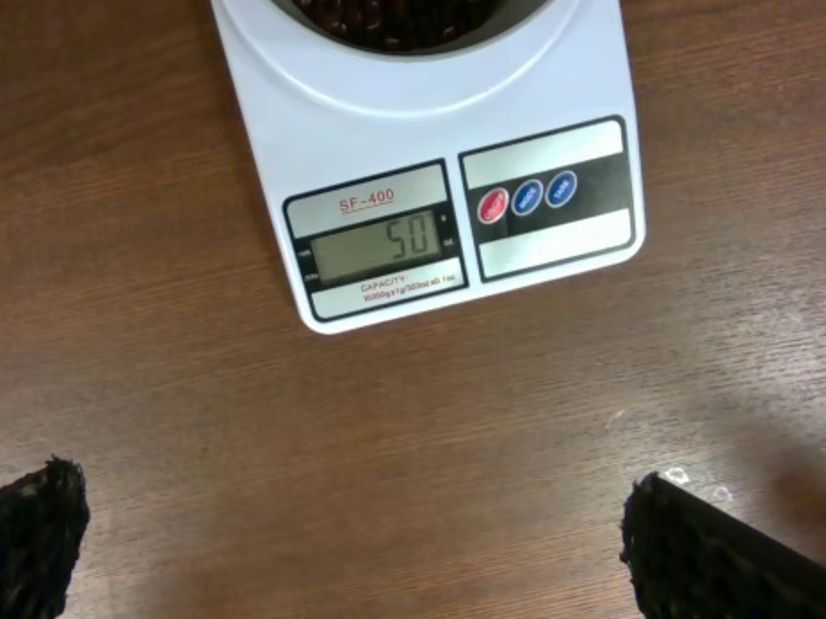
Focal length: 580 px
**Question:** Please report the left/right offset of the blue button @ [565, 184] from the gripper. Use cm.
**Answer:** right: 8 centimeters

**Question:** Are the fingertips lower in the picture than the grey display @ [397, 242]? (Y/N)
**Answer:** Y

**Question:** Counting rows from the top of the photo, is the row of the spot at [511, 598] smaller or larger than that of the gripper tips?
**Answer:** larger

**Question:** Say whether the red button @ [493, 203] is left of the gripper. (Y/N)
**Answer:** N

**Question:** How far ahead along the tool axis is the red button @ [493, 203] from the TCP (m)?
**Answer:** 0.16 meters

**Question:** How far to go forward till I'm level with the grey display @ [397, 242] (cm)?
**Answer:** 16 centimeters

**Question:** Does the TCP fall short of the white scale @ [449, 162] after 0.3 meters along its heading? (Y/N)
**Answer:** N

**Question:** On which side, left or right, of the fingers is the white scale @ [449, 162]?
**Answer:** right

